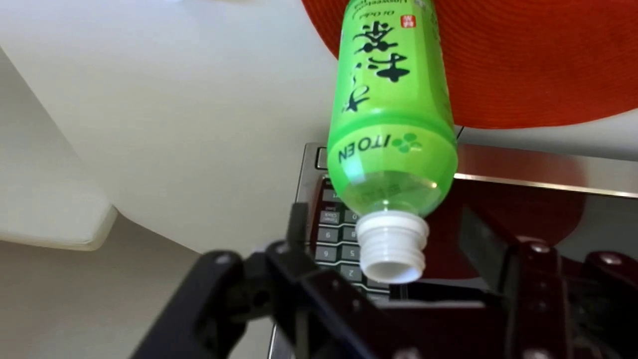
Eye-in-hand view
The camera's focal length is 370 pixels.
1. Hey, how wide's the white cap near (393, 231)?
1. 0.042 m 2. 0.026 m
2
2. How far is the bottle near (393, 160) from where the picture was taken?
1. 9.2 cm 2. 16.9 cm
2
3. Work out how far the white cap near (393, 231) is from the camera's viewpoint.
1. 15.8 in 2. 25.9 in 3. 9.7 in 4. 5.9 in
4
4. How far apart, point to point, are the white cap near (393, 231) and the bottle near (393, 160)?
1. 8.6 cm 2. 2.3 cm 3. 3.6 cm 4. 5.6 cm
3
